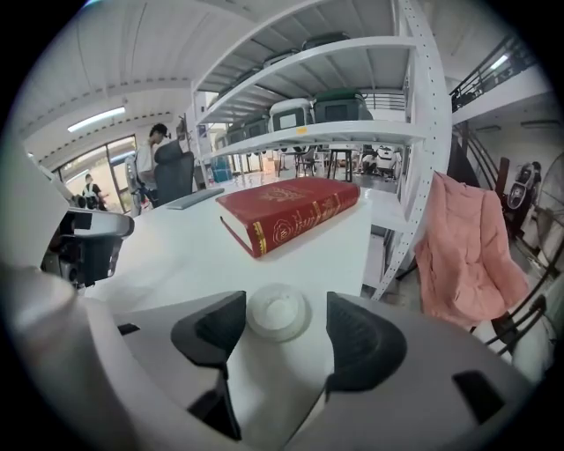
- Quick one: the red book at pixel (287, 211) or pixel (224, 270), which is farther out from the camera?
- the red book at pixel (287, 211)
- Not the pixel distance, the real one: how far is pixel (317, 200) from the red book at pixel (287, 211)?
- 6.5 centimetres
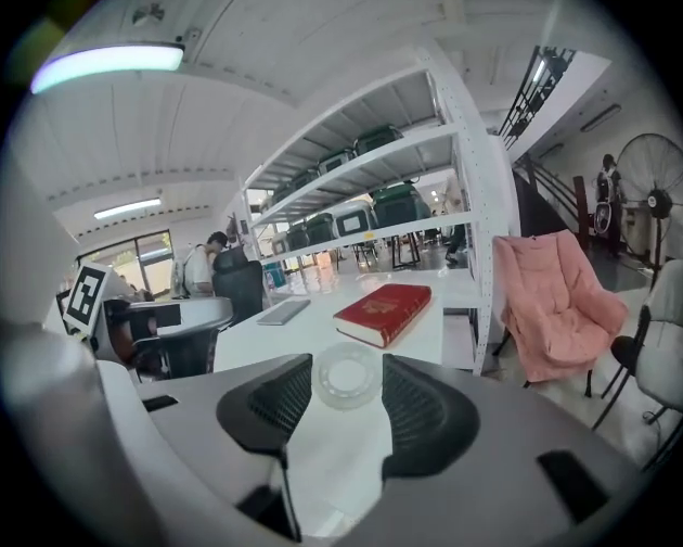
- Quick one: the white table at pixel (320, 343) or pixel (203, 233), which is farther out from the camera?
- pixel (203, 233)
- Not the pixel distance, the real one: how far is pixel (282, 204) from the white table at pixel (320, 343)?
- 125.1 centimetres
